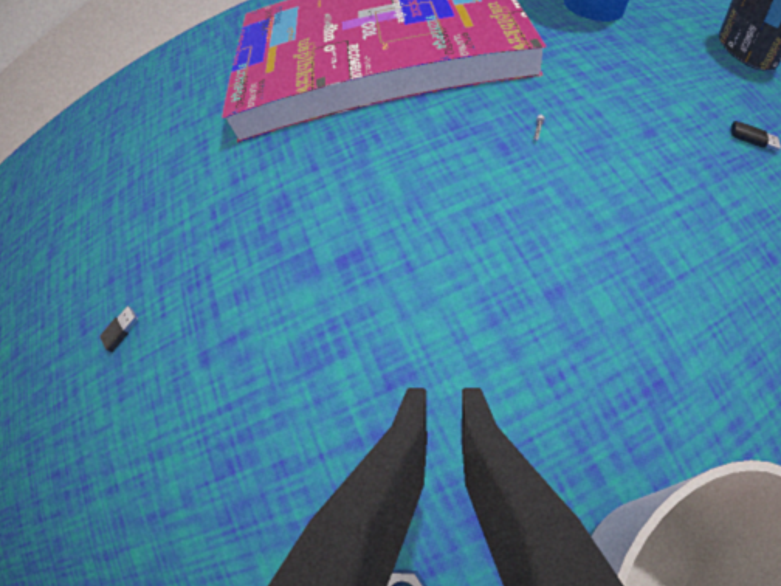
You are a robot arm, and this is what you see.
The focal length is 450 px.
If you want to line up with the plug, is it a left or a right move? Tell me briefly.
Answer: I'm going with left.
Looking at the gripper, is the USB stick off to its left or its right? Tell me briefly.
Answer: Right.
To get the tool pointing straight at the can at (x=770, y=0), which way do I go and by how much? Roughly is fine. Tell me briefly.
Answer: About 0.26 metres to the right and 0.26 metres up.
which one closer to gripper, the cup at (x=725, y=548) or the book? Tell me briefly.
Answer: It would be the cup.
how far do the fingers have to go forward to get to the plug
Roughly is fine. Tell me briefly.
Answer: 0.10 metres forward.
What horizontal-and-vertical displacement aligns the gripper with the surface at (x=93, y=459)? Roughly is fine. Tell me briefly.
Answer: It needs 0.22 metres to the left and 0.07 metres down.
Using the camera on the wrist, should the hand be nudged up or down to point right at the USB stick? Tell me briefly.
Answer: That's a move up.
